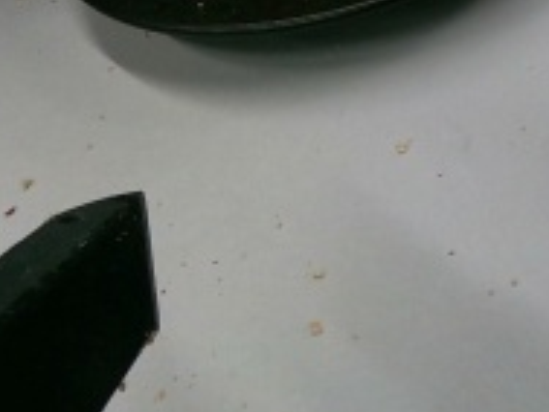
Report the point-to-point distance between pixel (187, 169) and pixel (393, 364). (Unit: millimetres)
84
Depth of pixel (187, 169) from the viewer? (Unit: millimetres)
185
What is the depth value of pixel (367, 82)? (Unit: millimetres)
179
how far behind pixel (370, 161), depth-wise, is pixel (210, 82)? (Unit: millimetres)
40
